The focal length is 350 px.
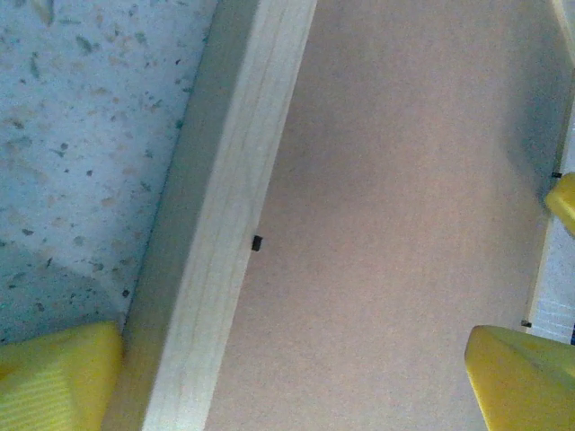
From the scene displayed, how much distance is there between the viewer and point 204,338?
0.10m

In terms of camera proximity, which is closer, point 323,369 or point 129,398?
point 129,398

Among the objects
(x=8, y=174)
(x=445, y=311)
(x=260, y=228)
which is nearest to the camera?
(x=8, y=174)

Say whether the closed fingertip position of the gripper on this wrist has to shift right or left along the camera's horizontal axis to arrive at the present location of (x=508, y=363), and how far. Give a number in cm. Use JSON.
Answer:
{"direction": "right", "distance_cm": 4.8}

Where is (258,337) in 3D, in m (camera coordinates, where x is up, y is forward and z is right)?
(-0.047, 0.134, -0.011)

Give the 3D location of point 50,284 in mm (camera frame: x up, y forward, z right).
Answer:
(-18, 88, -60)

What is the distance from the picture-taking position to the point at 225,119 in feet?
0.30

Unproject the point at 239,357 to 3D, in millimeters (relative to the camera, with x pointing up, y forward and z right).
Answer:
(-53, 130, -18)

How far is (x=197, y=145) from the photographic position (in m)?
0.10

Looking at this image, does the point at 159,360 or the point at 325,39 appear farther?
the point at 325,39

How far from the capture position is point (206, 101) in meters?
0.10

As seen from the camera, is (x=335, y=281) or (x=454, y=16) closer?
(x=335, y=281)

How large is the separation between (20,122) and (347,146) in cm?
11.5

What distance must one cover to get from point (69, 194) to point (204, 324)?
1.90 inches

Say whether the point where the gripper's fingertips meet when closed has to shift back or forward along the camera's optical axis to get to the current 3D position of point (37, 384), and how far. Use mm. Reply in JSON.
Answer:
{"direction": "back", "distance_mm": 28}

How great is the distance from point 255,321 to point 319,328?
38 millimetres

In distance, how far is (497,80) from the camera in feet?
0.79

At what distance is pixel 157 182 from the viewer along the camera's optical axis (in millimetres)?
102

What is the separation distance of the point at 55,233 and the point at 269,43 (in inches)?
2.99

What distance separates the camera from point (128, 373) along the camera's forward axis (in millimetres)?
91

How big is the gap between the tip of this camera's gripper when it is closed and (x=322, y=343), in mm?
73

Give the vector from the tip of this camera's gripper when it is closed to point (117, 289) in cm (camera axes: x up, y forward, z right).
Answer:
(1.3, 0.5, -4.9)

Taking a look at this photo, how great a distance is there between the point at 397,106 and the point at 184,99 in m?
0.11

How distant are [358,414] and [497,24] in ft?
0.84

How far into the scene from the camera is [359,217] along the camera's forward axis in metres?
0.17

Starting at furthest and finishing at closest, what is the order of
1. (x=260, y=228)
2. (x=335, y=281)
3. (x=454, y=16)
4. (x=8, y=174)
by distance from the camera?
(x=454, y=16)
(x=335, y=281)
(x=260, y=228)
(x=8, y=174)

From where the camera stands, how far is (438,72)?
19.2cm
